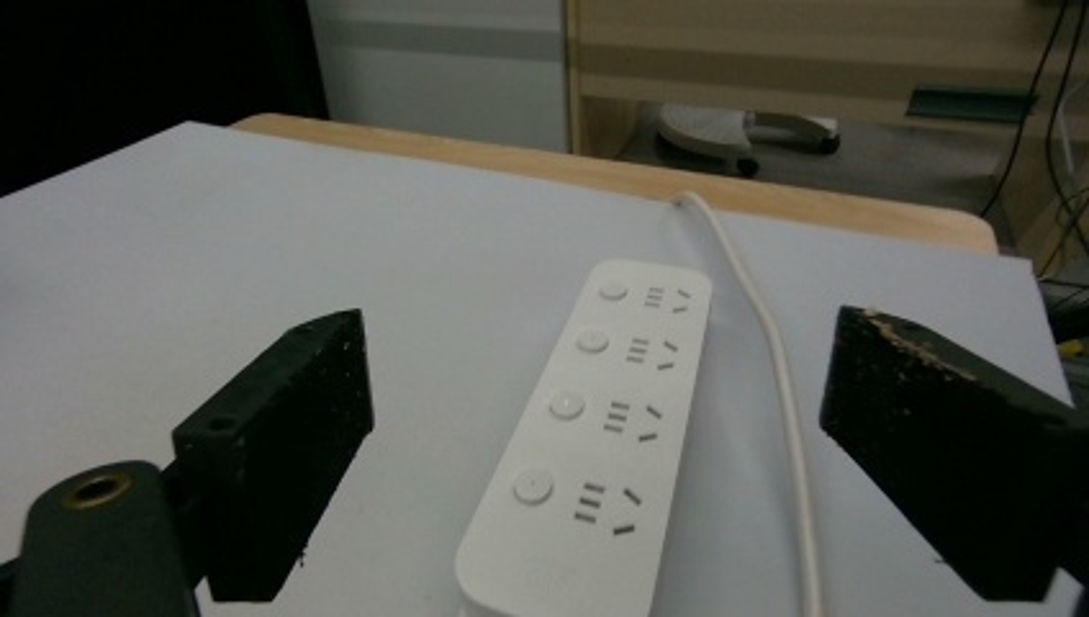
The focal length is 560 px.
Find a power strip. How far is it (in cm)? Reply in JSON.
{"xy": [566, 536], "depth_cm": 19.5}
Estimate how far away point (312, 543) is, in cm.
22.8
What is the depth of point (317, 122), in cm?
69.5
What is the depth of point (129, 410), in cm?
29.2
